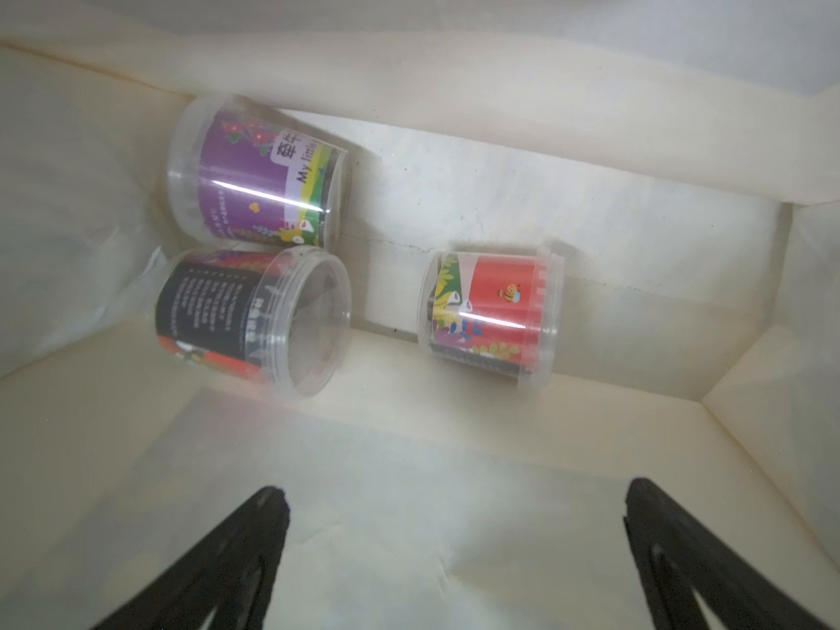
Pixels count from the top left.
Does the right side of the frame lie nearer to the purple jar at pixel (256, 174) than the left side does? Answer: no
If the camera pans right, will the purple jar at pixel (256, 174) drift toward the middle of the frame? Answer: no
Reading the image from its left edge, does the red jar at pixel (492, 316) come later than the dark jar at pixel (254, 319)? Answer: yes
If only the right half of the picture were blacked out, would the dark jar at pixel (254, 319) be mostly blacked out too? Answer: no
